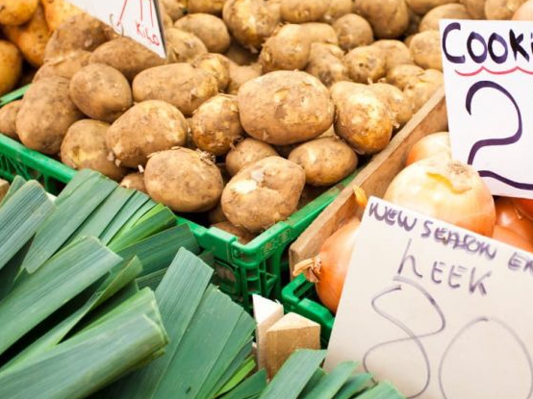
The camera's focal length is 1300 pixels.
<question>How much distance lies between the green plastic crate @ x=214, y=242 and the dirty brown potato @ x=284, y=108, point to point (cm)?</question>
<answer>17 cm.</answer>
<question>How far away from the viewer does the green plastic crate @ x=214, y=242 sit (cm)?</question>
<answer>123 cm.</answer>
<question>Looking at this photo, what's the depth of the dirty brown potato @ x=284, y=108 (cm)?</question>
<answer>132 cm.</answer>
